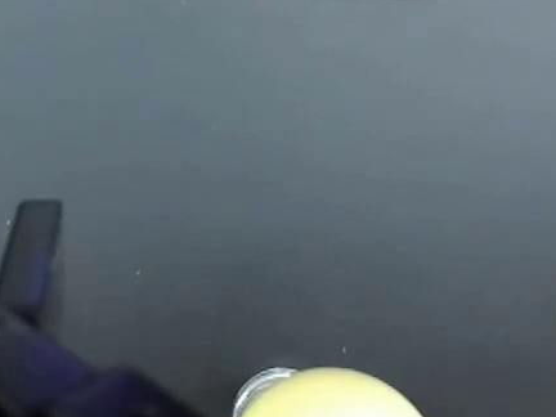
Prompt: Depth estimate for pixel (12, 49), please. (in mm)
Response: Roughly 452 millimetres

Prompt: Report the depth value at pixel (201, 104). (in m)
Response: Roughly 0.466 metres

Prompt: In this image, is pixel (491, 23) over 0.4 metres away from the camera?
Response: Yes

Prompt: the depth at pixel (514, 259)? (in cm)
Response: Roughly 49.5 centimetres

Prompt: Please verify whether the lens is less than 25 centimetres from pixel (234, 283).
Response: No

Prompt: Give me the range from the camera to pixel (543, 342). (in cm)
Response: Roughly 50.2 centimetres

